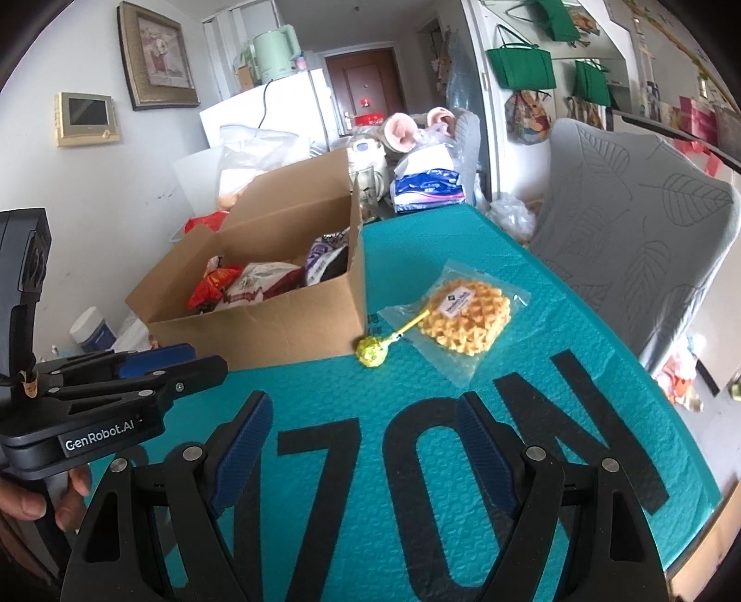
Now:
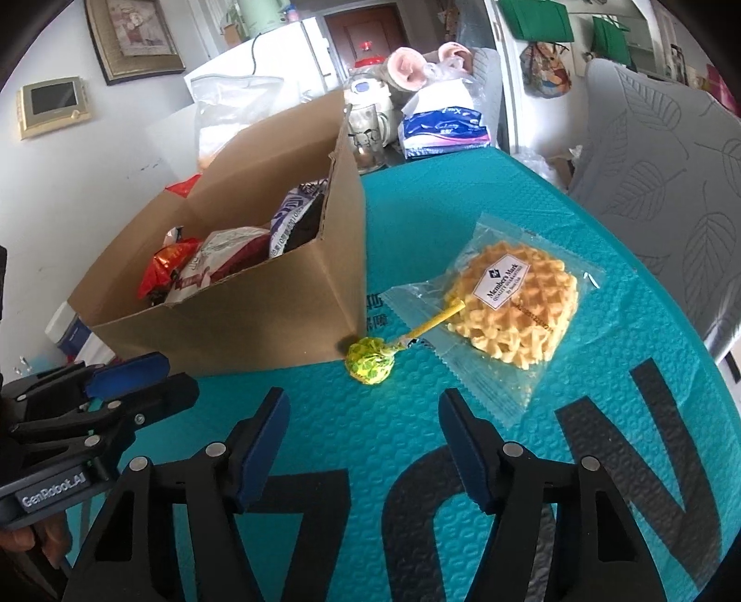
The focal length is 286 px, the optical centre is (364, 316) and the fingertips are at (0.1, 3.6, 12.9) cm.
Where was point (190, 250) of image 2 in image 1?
[235, 274]
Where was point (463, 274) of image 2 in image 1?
[432, 299]
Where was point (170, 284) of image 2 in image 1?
[219, 298]
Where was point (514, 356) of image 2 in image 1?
[464, 348]
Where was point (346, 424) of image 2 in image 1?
[356, 391]
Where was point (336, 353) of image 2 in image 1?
[350, 349]
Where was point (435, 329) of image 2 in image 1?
[412, 330]
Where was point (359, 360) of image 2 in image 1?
[366, 348]
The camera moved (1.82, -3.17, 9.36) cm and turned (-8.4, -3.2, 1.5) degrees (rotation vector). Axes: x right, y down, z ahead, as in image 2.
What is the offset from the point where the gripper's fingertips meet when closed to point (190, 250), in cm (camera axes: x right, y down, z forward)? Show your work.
Same point in image 1: (235, 274)
Lens distortion: too large to triangulate
Depth by eye ≈ 21.5 cm
Right of the camera ≈ -15.6 cm
Down from the camera ≈ -5.9 cm
From the fingertips = (right, down, depth) − fingertips = (-15.6, -5.9, 21.5) − (0.1, 3.6, 12.9) = (-15.7, -9.5, 8.6) cm
Is that point where the fingertips would close? no
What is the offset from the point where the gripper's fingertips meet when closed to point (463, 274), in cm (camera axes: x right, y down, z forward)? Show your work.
Same point in image 1: (432, 299)
Lens distortion: small
Corrected for the turn = (432, 299) rotated by (8.4, 3.2, -1.5) degrees = (450, 254)
Parallax in y = 254 − 274 = -20 px
Pixels from centre = 254 − 316 = -62 px
Depth = (focal length × move down − pixels from centre × move ahead) / parallax = (286 × (-3.17) − (-62) × 9.36) / (-20) = (-906.62 − (-580.32)) / (-20) = -326.3 / (-20) = 16.3 cm
Right of the camera ≈ 5.9 cm
Down from the camera ≈ -2.5 cm
From the fingertips = (right, down, depth) − fingertips = (5.9, -2.5, 16.3) − (0.1, 3.6, 12.9) = (5.8, -6.1, 3.4) cm
Is that point where the fingertips would close? no
